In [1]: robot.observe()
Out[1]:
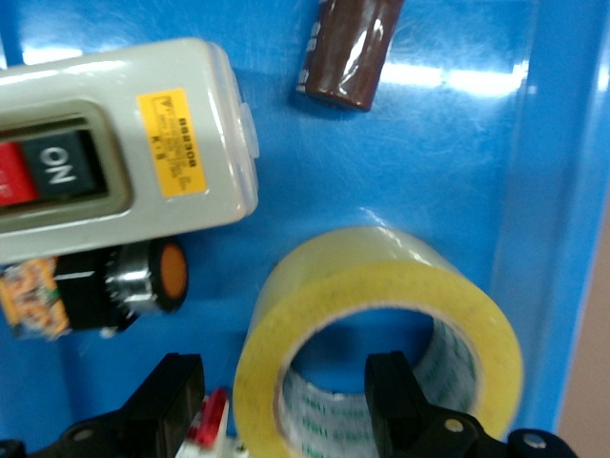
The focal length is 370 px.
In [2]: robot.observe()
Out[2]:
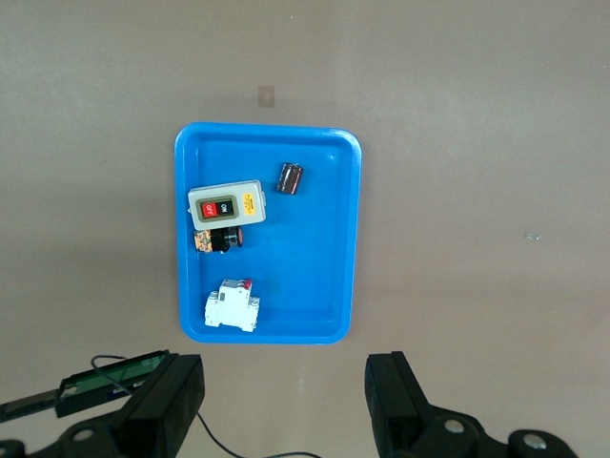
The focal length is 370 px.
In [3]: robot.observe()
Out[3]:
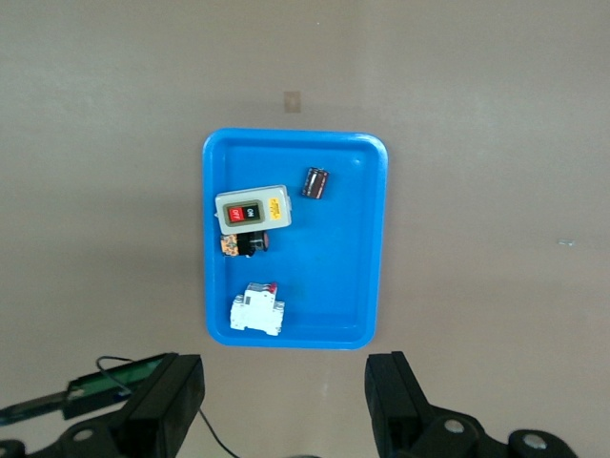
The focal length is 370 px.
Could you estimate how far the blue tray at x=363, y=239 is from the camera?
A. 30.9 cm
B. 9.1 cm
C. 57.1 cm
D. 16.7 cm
C
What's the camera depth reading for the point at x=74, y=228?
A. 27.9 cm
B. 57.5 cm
B
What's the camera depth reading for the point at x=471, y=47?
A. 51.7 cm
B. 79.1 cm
A
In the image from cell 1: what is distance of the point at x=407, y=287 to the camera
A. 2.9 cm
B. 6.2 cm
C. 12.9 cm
C
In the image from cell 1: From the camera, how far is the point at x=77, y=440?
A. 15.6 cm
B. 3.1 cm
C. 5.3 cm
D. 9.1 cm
D
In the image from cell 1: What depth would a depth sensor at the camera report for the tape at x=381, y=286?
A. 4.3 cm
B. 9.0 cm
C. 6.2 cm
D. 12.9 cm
D
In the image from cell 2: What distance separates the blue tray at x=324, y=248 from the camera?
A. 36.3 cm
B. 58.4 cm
B
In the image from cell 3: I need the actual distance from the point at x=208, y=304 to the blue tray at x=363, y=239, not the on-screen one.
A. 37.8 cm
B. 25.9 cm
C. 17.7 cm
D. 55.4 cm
B
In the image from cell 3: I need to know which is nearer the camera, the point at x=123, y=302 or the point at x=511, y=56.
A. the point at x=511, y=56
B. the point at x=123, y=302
A
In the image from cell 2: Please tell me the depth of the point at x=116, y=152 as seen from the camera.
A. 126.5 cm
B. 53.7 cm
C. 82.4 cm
B
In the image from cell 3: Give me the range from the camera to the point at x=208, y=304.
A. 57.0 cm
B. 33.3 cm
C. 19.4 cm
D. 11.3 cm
A
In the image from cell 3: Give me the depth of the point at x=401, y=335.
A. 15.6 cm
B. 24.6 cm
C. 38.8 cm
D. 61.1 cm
D
